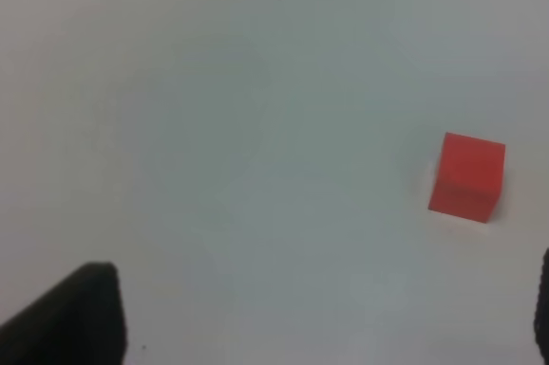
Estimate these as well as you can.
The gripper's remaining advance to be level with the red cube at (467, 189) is 22.9 centimeters.
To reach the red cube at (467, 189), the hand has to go right.
